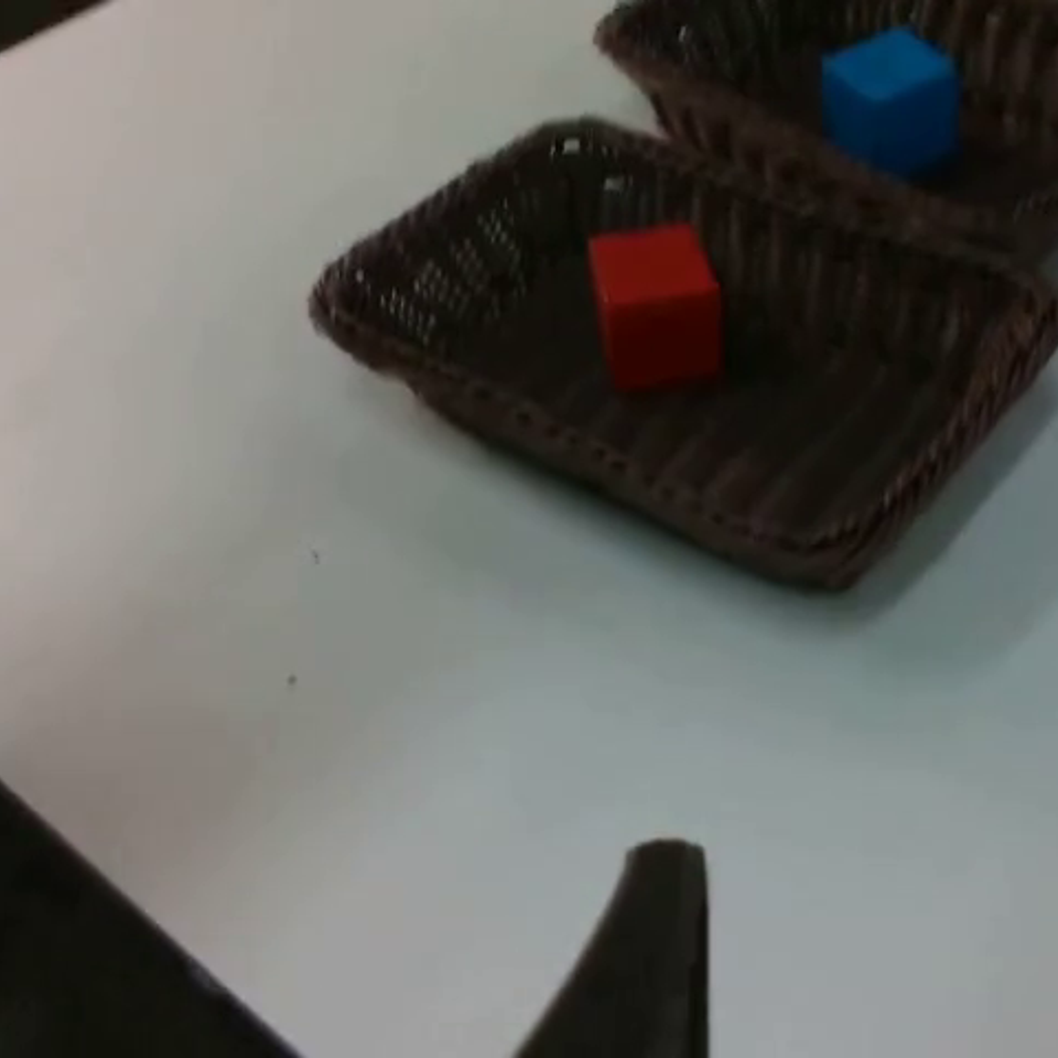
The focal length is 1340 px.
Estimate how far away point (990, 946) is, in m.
0.42
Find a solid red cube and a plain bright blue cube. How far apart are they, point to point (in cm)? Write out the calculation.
Solid red cube: at (657, 292), depth ≈ 56.6 cm
Plain bright blue cube: at (889, 87), depth ≈ 65.4 cm
Gap in the image plane ≈ 16.0 cm
Depth gap = 65.4 - 56.6 = 8.8 cm
Distance = √(gap in the image plane² + depth gap²) = √(16.0² + 8.8²) = 18.3 cm
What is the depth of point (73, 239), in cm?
74.2
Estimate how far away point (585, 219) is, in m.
0.68
